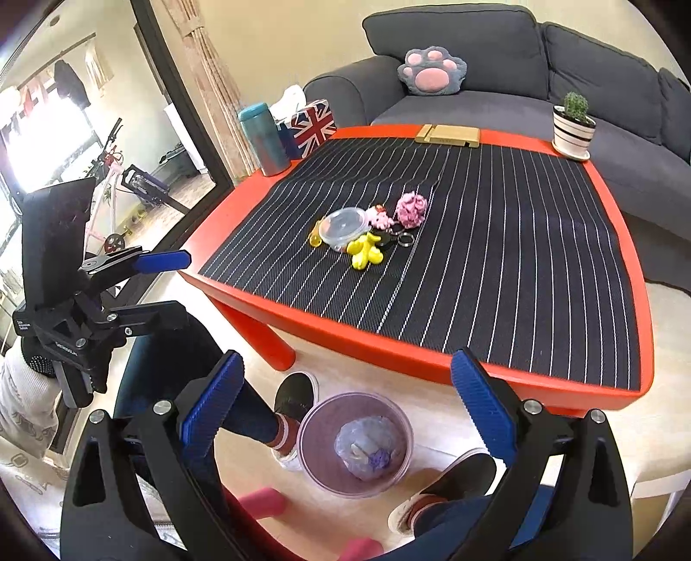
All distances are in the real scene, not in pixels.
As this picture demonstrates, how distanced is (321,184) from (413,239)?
207mm

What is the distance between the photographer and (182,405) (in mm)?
68

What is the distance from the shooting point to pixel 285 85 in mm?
1113

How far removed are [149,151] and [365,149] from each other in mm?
2948

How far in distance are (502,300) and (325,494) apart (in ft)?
2.015

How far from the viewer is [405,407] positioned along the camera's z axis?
0.608 m

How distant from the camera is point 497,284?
234 millimetres

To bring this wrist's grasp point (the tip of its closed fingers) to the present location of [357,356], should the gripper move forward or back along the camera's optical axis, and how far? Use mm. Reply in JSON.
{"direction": "forward", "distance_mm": 131}

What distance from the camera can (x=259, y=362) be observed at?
0.807m

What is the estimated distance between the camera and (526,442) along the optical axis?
0.163ft

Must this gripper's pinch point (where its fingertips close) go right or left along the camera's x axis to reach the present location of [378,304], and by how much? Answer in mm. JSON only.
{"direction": "right", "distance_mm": 32}

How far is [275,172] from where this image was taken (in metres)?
0.522

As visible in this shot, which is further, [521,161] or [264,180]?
[264,180]

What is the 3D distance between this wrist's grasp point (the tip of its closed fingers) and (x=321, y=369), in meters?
0.647

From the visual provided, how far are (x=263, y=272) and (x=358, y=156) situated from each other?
0.301 m

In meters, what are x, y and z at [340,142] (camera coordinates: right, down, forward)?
(-0.011, -0.316, 0.555)

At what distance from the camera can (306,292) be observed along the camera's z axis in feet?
0.950

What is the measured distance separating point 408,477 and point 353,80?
1.104 metres

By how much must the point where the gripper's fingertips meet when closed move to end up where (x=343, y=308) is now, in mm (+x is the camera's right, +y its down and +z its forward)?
(-2, -8, 133)

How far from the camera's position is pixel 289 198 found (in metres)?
0.436

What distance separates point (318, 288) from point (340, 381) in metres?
0.490

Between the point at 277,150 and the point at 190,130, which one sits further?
the point at 190,130

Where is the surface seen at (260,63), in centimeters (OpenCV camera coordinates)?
(-45.6, -116.4, 102.1)

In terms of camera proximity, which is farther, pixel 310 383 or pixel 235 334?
pixel 235 334

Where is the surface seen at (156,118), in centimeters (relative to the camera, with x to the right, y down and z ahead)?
(-208.7, -178.7, 196.6)

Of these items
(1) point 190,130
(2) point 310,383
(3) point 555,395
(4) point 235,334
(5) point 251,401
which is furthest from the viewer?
(1) point 190,130

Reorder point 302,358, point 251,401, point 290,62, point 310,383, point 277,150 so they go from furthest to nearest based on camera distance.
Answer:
point 290,62 > point 302,358 > point 310,383 > point 277,150 > point 251,401
